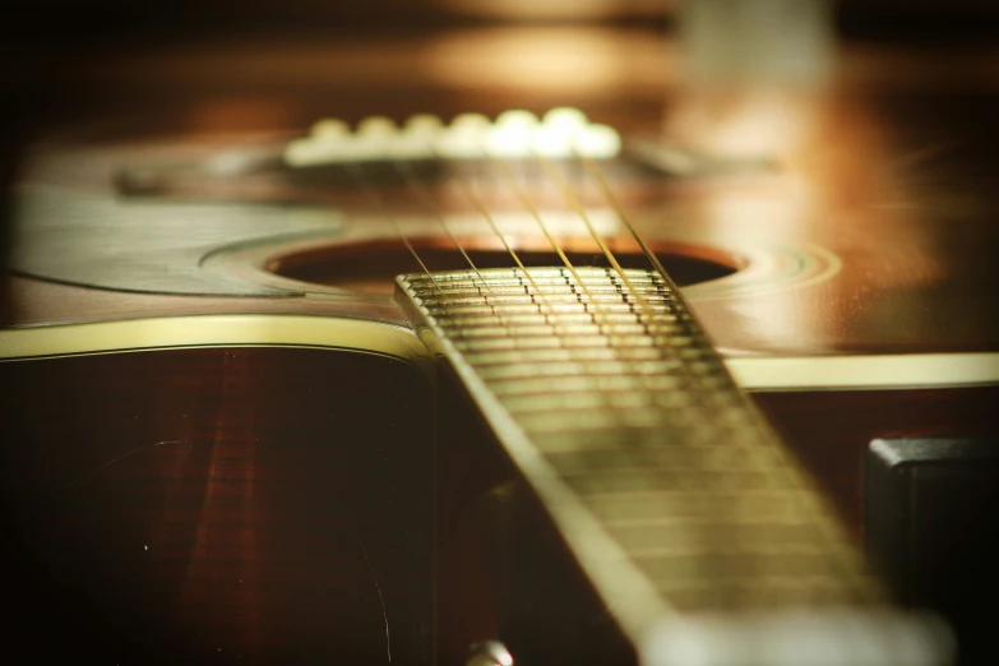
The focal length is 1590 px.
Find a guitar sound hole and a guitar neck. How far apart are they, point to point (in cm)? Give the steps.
Guitar sound hole: at (484, 254), depth ≈ 35.3 cm
Guitar neck: at (639, 444), depth ≈ 24.3 cm
Gap in the image plane ≈ 4.3 cm
Depth gap = 35.3 − 24.3 = 11.0 cm
Total distance = √(gap in the image plane² + depth gap²) = √(4.3² + 11.0²) = 11.8 cm
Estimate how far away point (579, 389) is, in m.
0.252
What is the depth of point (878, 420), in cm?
27.3
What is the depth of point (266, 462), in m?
0.290
